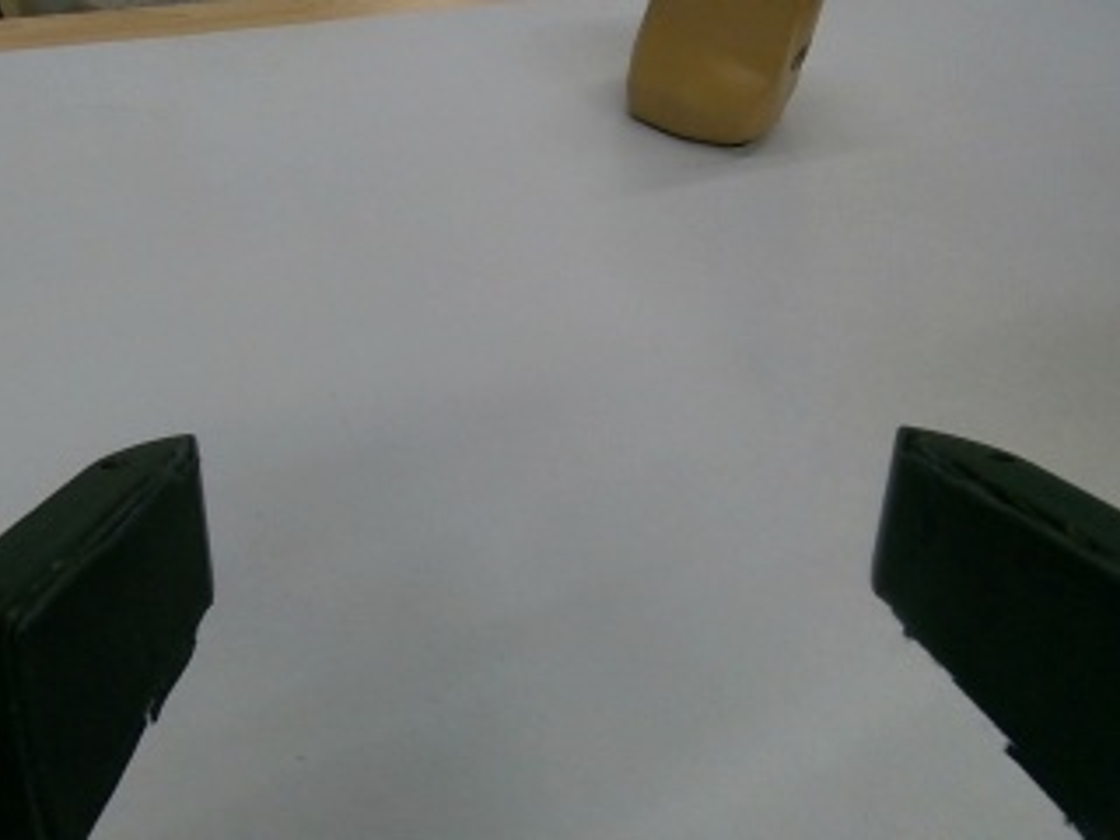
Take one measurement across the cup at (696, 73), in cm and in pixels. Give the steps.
Real size ~ 6.6 cm
Edge pixels: (628, 73), (799, 73)
Size in the image = 799 - 628 = 171 px
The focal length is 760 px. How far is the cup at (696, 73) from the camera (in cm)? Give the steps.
Distance from the camera = focal length * real size / size in the image = 760 * 6.6 / 171 = 29.3 cm
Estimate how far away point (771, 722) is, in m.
0.15
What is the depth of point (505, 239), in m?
0.26
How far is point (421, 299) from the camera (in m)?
0.23
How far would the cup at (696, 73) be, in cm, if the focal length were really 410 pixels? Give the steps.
Distance from the camera = focal length * real size / size in the image = 410 * 6.6 / 171 = 15.8 cm
